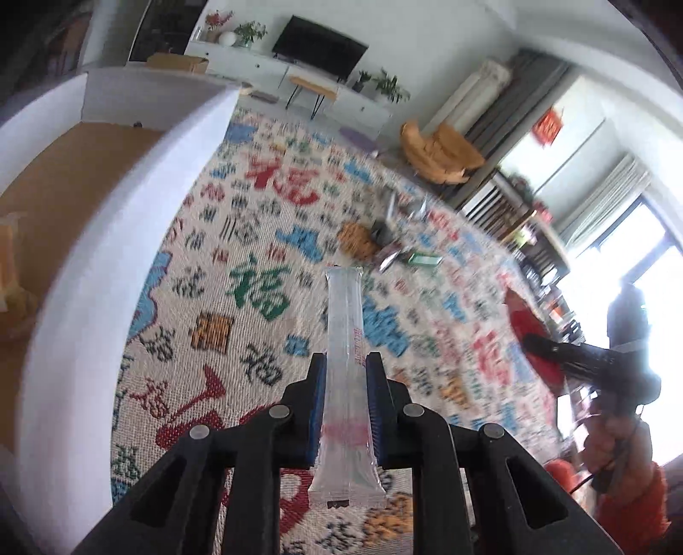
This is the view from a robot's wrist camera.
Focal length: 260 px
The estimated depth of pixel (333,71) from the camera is 6.5 ft.
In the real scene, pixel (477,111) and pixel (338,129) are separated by 5.0 ft, point to point.
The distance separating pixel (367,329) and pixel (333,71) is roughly 9.5 ft.
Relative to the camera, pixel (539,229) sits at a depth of 7.2 ft.
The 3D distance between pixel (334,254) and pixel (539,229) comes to 9.5 ft.
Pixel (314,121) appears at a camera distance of 6.8 ft.
